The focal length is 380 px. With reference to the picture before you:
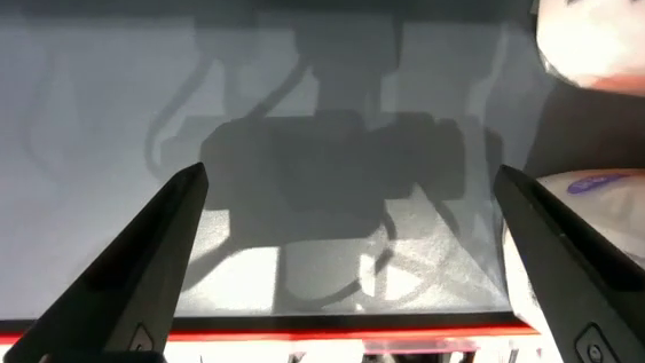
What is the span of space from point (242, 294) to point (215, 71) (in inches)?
3.85

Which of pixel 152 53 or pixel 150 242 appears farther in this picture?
pixel 152 53

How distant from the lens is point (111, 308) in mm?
72

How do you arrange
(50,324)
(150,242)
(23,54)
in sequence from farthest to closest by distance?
(23,54)
(150,242)
(50,324)

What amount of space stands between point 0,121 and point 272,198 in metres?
0.113

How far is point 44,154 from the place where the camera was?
0.156 metres

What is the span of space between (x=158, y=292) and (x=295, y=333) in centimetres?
9.8

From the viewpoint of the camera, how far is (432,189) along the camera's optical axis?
171 mm

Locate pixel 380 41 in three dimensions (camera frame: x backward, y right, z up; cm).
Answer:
(-16.4, 2.5, 6.0)

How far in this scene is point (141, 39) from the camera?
0.513 ft

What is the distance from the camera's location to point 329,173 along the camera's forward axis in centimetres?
16.7

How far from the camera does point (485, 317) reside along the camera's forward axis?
18.3 cm

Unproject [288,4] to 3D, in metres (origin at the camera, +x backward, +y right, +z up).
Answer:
(-0.160, -0.014, 0.074)

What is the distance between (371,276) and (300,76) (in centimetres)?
9.5

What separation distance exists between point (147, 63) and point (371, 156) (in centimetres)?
10.2

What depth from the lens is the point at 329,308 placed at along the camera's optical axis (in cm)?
17.2

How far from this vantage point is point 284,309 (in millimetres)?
170

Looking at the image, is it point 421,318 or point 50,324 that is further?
point 421,318

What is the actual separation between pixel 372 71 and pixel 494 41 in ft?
0.179

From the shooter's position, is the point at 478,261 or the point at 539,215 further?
the point at 478,261

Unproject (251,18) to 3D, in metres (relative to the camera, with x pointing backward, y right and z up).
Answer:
(-0.159, -0.030, 0.068)

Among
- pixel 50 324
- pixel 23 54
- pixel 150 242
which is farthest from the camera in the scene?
pixel 23 54

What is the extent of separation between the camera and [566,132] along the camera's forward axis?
17.0 centimetres
